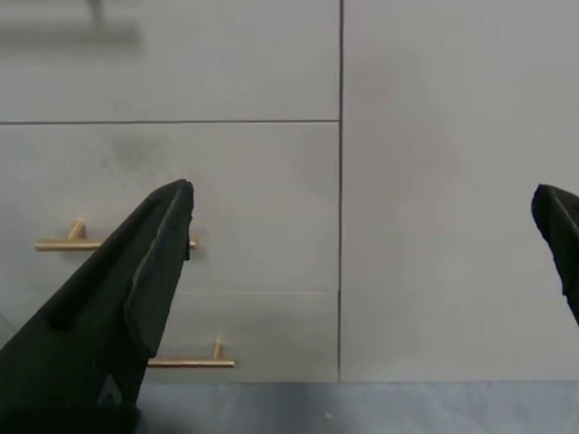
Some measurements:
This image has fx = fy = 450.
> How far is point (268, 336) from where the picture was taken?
About 0.606 metres
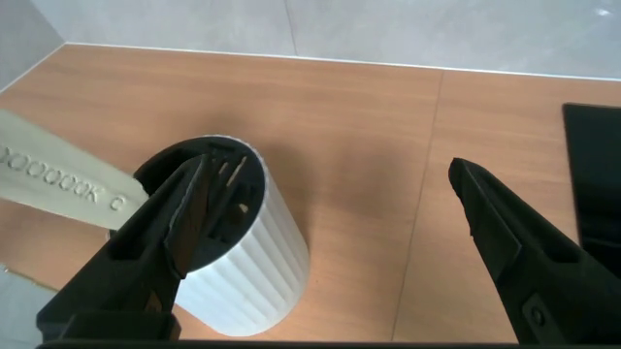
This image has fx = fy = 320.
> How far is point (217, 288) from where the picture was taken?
About 0.279 metres
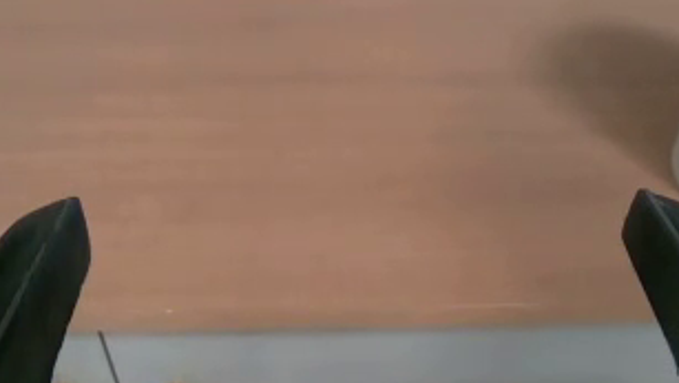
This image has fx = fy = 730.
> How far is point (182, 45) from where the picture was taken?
About 0.643 metres
